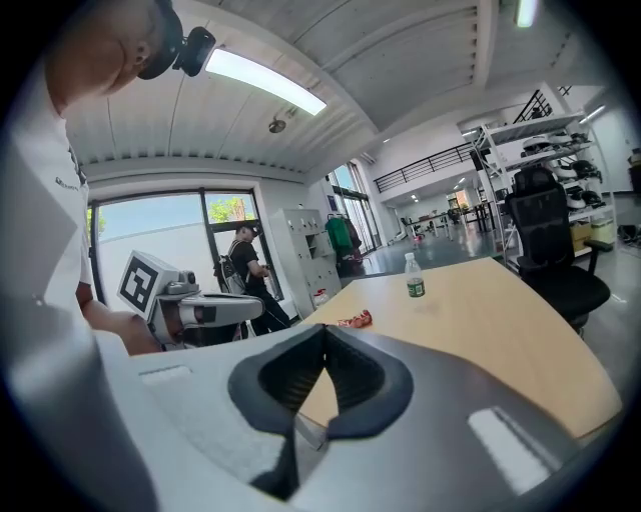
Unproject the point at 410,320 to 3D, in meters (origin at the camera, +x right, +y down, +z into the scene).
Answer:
(0.303, 0.236, 0.479)

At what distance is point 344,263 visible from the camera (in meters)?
3.555

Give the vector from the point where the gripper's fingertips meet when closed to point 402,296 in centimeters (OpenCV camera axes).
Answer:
(38.1, 15.1, 57.7)

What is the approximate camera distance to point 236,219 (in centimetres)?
236.7

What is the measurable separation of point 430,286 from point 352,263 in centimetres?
304.7

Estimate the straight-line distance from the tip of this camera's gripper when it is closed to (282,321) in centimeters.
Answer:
152.5

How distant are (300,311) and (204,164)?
2.733 metres

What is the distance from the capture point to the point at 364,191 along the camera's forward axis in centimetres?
551.8

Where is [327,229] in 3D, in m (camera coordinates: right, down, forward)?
(0.032, -0.599, 3.516)

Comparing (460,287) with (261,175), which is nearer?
(460,287)

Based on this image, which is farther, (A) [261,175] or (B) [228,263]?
(A) [261,175]

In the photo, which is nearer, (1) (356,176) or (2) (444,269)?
(2) (444,269)

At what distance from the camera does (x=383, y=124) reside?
1.938m

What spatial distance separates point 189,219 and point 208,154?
1.001 metres

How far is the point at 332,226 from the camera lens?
3406 millimetres

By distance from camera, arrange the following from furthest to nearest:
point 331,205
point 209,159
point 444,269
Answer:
point 331,205 → point 209,159 → point 444,269

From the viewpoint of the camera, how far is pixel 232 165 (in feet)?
6.564

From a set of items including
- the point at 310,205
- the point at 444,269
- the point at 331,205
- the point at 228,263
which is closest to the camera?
the point at 444,269

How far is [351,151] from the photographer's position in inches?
94.69

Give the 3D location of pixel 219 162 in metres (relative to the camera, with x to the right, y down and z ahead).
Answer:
(-1.619, -1.420, 1.836)

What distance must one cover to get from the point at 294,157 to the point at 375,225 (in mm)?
3950

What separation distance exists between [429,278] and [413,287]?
37.5cm

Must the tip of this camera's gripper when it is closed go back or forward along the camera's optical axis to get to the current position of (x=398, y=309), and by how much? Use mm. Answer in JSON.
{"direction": "forward", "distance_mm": 476}

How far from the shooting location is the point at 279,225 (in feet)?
7.476

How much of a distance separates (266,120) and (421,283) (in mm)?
2325

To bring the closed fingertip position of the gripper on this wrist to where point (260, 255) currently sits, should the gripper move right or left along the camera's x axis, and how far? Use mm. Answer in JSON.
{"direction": "left", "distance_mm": 1152}

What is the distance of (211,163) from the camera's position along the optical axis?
68.55 inches
